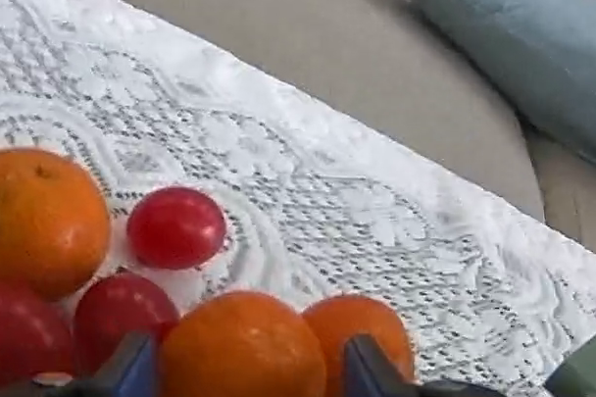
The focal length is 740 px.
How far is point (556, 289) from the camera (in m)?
0.386
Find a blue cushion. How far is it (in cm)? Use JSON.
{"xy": [582, 71], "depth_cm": 62.5}
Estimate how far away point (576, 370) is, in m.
0.143
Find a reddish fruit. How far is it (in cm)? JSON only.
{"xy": [178, 225], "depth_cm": 23.8}
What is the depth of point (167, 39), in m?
0.427
